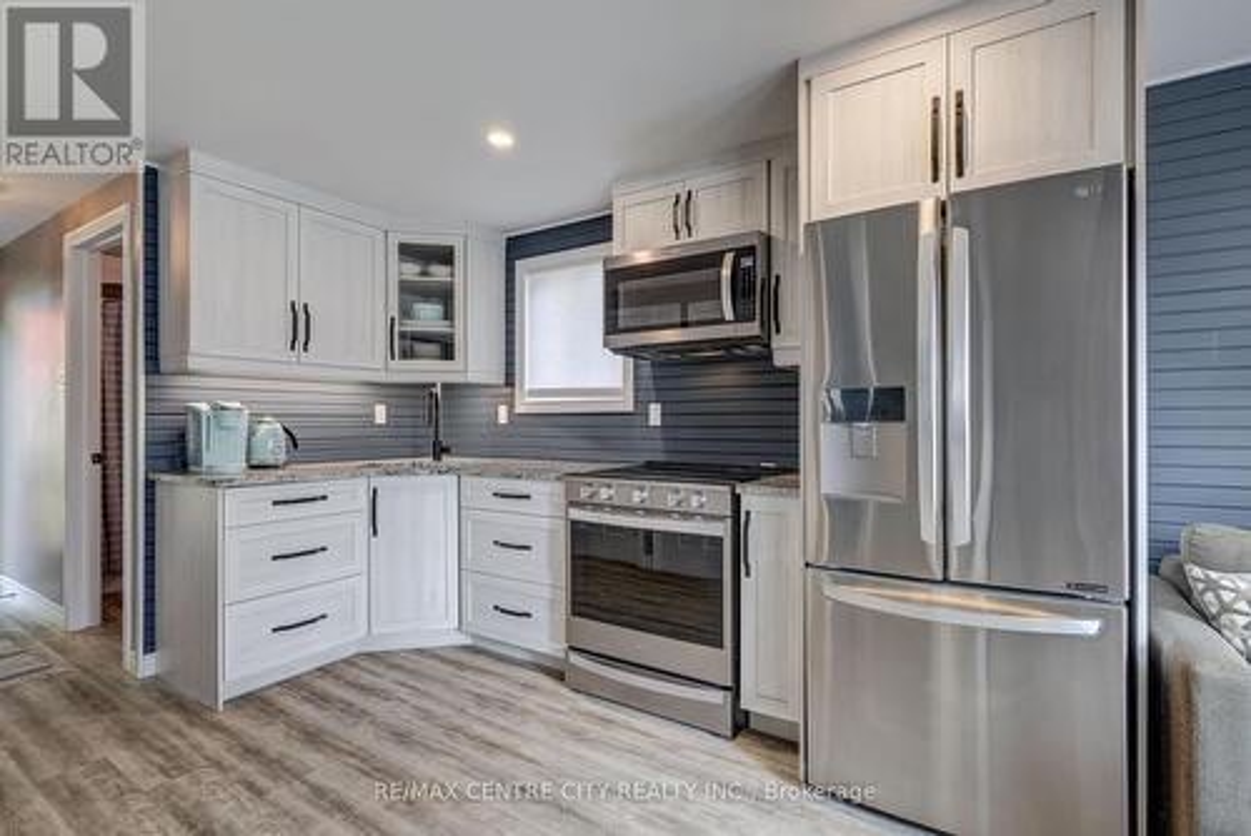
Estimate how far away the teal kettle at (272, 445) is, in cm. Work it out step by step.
Opposite edges: (271, 415), (271, 468)
Physical size ≈ 27.2 cm
Apparent size = 468 - 415 = 53 px
Focal length ≈ 640 px
Distance from the camera = focal length · physical size / apparent size = 640 · 27.2 / 53 = 328.5 cm
